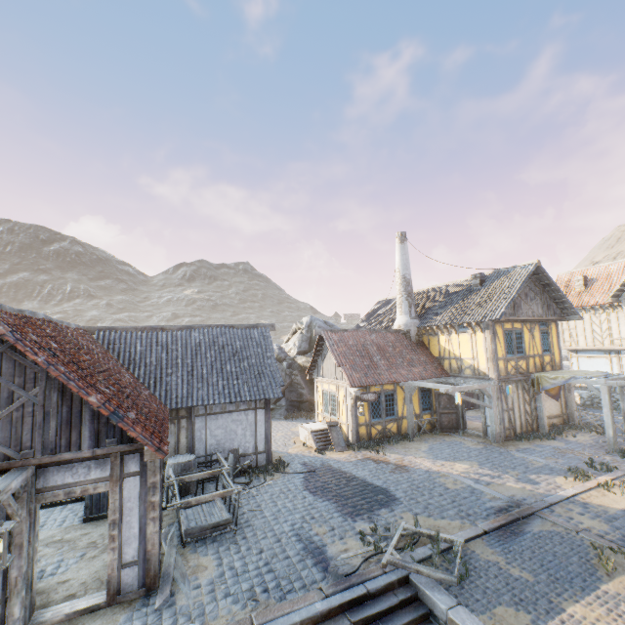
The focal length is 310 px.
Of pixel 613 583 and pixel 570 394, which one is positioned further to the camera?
pixel 570 394

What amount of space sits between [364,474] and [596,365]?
20.6m

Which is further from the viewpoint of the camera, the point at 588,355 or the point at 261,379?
the point at 588,355

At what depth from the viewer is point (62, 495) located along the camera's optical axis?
6.10 m

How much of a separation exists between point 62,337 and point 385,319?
19757 mm

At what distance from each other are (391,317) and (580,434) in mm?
12167

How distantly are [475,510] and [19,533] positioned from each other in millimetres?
10797

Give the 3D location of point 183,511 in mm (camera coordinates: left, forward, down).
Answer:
(3947, 9531, 6061)

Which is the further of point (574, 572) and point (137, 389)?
point (137, 389)

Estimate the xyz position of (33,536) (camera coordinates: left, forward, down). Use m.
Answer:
(5.25, 5.88, 4.22)

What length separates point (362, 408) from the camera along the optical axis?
14.1 m

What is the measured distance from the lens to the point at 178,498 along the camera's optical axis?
842 cm

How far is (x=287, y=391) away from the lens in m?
23.3

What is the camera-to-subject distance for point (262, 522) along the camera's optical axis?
895 centimetres

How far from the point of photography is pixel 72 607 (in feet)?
19.8

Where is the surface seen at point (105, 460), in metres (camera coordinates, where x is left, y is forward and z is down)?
(4.28, 6.47, 3.06)

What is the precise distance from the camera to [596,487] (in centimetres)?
1023

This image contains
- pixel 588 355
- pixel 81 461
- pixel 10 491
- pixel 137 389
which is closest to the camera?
pixel 10 491

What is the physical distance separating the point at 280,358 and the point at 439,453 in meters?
13.7

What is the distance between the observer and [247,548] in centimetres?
784

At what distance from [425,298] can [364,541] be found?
1698cm

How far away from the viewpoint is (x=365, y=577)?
6.62 m

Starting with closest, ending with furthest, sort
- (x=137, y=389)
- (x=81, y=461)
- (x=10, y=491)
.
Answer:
1. (x=10, y=491)
2. (x=81, y=461)
3. (x=137, y=389)
